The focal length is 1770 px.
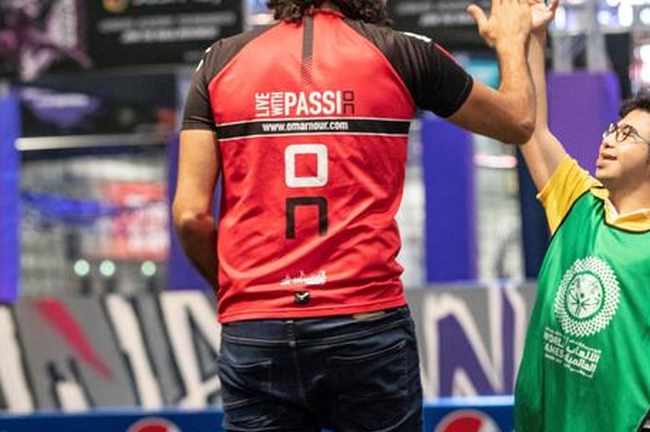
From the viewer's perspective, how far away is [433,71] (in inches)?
139

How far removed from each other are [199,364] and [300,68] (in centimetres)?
907

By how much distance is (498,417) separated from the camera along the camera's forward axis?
1072cm

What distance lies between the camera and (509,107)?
3.64 metres

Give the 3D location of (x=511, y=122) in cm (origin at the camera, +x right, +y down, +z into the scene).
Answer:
(38, -19, 364)

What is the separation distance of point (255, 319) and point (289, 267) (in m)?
0.12

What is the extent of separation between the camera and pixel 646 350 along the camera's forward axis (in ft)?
12.8

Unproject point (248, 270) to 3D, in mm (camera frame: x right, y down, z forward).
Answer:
(-151, 108, 3493)

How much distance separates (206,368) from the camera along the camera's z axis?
12386 millimetres

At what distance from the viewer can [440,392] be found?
12.2 metres

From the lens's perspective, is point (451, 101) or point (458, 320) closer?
point (451, 101)

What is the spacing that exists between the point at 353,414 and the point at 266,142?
0.56m

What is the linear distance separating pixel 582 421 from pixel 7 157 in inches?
483

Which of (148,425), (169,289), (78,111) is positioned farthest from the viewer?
(78,111)

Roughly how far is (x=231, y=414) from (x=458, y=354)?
892 cm

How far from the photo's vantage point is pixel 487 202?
1166 inches

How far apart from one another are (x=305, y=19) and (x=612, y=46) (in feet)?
52.2

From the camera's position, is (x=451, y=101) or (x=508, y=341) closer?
(x=451, y=101)

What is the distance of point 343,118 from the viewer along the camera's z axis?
3.47 m

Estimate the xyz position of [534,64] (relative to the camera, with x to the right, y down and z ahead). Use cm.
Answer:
(47, -34, 394)

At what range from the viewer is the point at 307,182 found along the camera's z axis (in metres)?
3.46

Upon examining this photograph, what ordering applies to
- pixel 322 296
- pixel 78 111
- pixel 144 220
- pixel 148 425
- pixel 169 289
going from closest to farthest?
pixel 322 296, pixel 148 425, pixel 169 289, pixel 78 111, pixel 144 220

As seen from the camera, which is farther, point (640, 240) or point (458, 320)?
point (458, 320)
